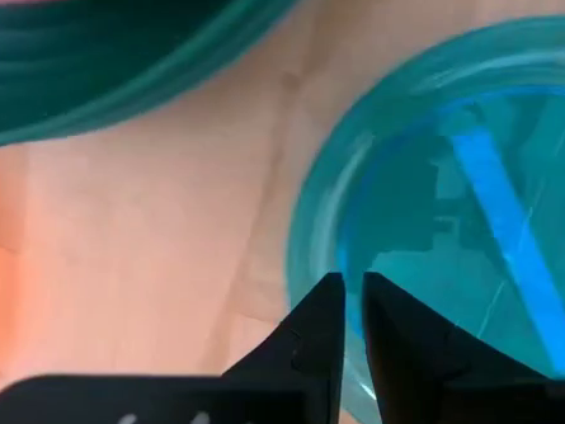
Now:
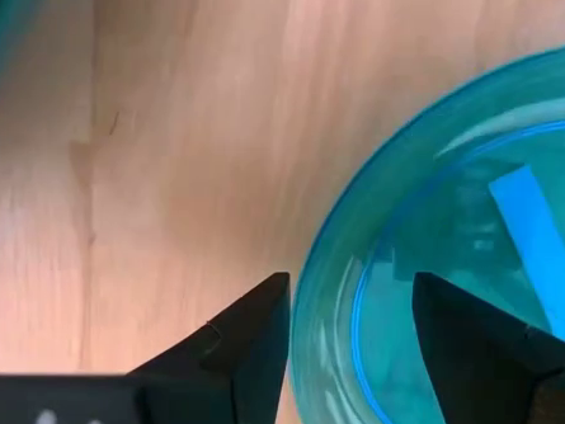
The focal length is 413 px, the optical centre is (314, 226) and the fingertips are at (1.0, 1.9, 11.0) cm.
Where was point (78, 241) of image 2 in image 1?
[267, 156]
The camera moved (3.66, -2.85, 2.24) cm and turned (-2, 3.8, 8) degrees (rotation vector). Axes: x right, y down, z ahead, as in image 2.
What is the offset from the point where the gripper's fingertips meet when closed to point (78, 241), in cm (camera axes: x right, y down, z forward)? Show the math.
Match in image 1: (267, 156)
Lens distortion: small
With the camera's turn undone = (267, 156) rotated by (2, -3.8, -8) degrees = (228, 150)
Disparity in x = 228 - 78 = 150 px
Pixels from centre = 228 - 314 = -86 px
Depth = (focal length × move right - pixels from centre × move ahead) / disparity = (413 × 3.66 - (-86) × 2.24) / 150 = (1511.58 - (-192.64)) / 150 = 1704.22 / 150 = 11.4 cm
Right of the camera = (x - centre x) × depth / focal length = (78 - 314) × 11.4 / 413 = -6.5 cm
Down from the camera = (y - centre y) × depth / focal length = (241 - 226) × 11.4 / 413 = 0.4 cm
Offset = (right, down, depth) - fingertips = (-6.5, 0.4, 11.4) - (1.0, 1.9, 11.0) = (-7.5, -1.5, 0.4) cm
Between the fingers? no
